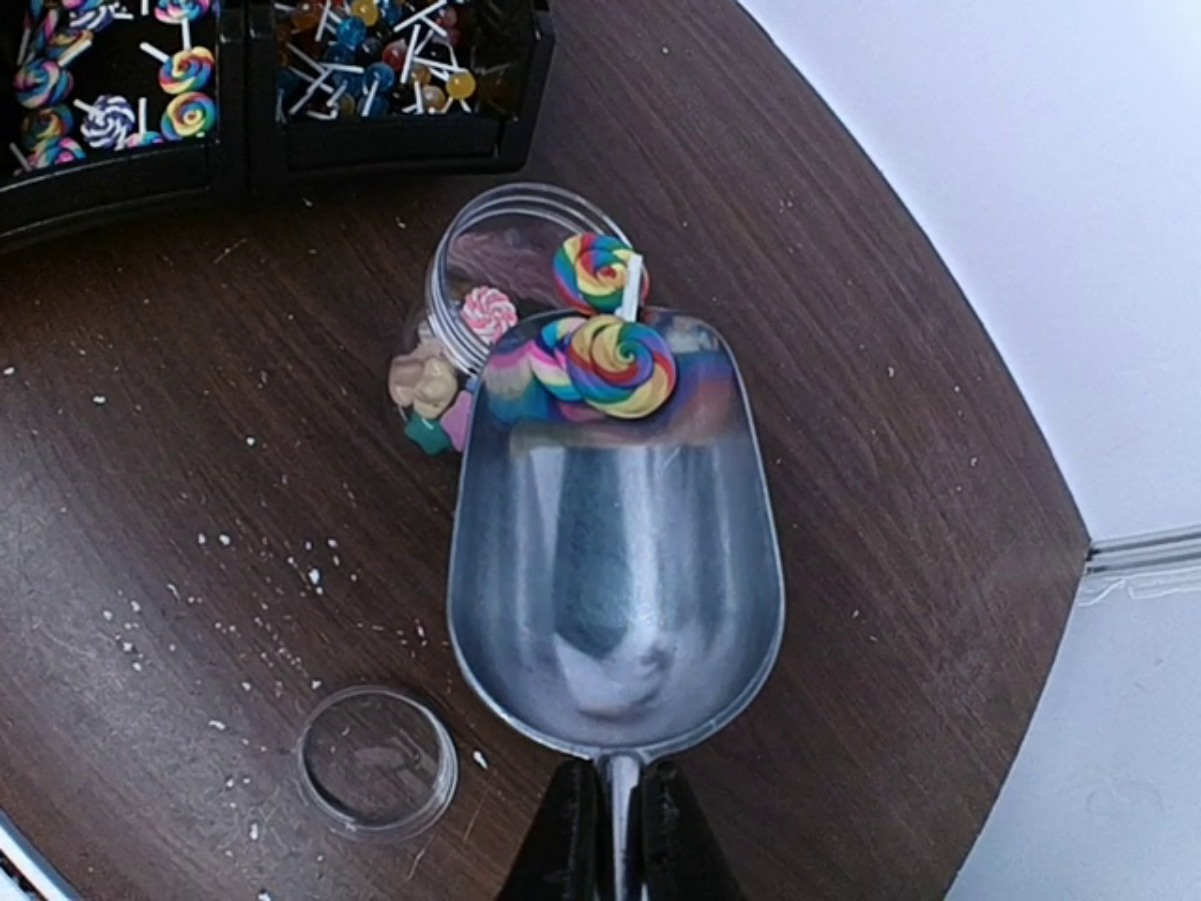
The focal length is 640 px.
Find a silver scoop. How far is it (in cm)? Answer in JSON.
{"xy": [614, 601], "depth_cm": 11.4}
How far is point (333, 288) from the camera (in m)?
0.262
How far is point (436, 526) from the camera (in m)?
0.263
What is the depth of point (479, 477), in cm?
12.1
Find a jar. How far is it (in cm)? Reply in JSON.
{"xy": [501, 239], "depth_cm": 18.3}
